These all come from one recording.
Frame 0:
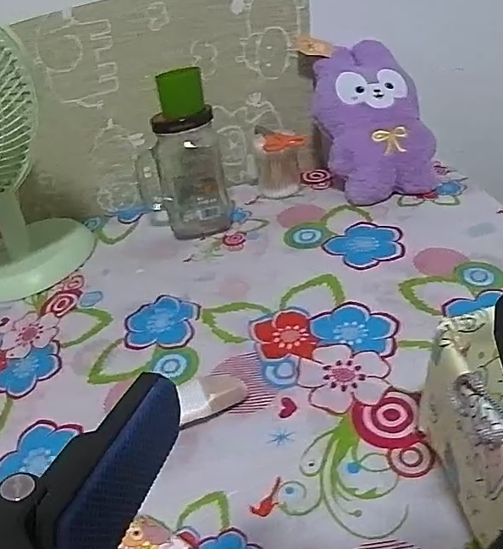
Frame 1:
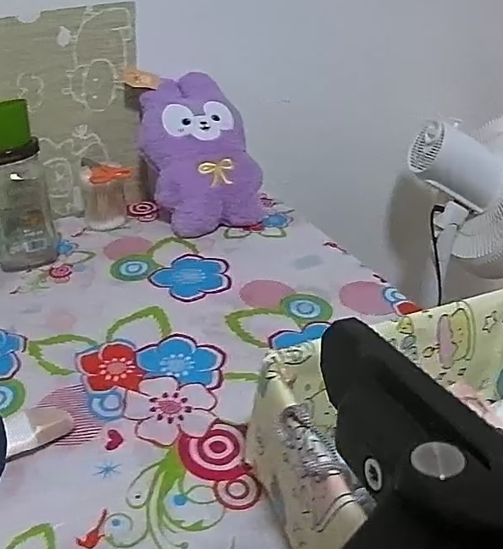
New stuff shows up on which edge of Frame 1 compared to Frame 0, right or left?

right

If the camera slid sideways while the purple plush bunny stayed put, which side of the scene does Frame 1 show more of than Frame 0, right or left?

right

